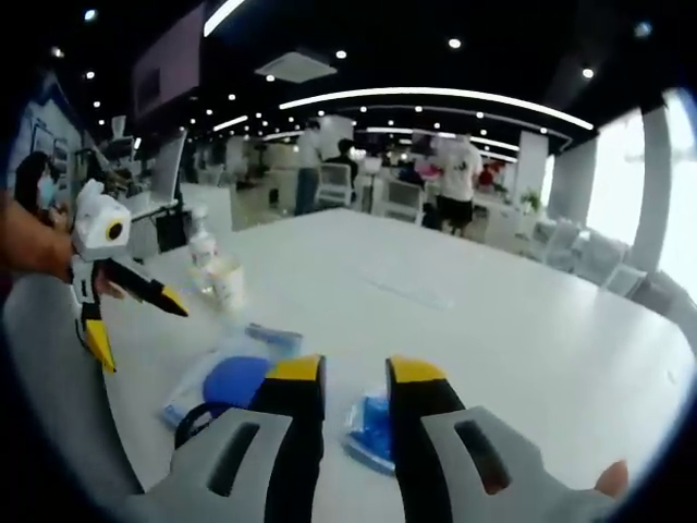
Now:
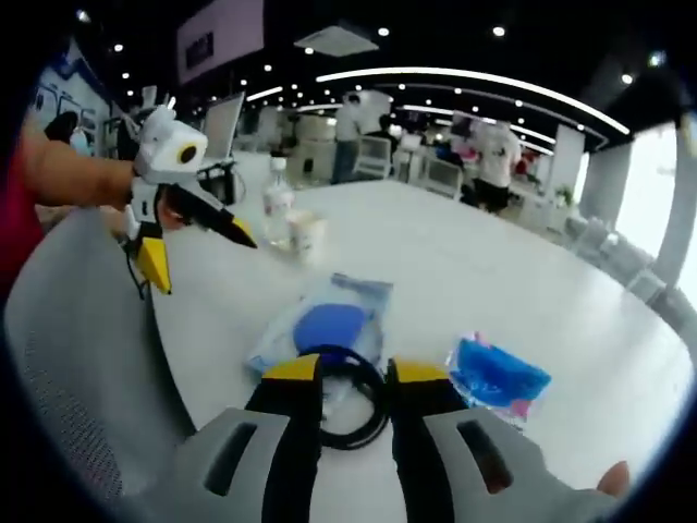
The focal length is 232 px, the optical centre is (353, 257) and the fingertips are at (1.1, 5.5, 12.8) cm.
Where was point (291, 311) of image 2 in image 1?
[202, 363]
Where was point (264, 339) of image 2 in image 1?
[176, 391]
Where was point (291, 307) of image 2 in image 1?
[203, 360]
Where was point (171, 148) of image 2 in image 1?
[100, 226]
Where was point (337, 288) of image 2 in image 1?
[249, 339]
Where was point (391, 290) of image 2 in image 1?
[300, 340]
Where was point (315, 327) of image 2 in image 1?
[222, 380]
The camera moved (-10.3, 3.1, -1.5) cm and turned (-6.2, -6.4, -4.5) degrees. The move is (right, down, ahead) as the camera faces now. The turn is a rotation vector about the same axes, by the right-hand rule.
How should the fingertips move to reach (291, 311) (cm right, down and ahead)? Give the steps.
In image 1: (202, 363)
Lens distortion: too large to triangulate
Depth: about 28.9 cm
Right of the camera: about -8.1 cm
Down from the camera: about 7.1 cm
From the fingertips = (right, down, depth) - fingertips = (-8.1, 7.1, 28.9) - (1.1, 5.5, 12.8) = (-9.2, 1.6, 16.1) cm
Would closing now pinch that exact spot? no
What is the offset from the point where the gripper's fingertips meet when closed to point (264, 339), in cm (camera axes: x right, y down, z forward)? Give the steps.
In image 1: (176, 391)
Lens distortion: too large to triangulate
Depth: about 23.6 cm
Right of the camera: about -10.0 cm
Down from the camera: about 9.3 cm
From the fingertips = (right, down, depth) - fingertips = (-10.0, 9.3, 23.6) - (1.1, 5.5, 12.8) = (-11.1, 3.8, 10.8) cm
Would closing now pinch that exact spot? no
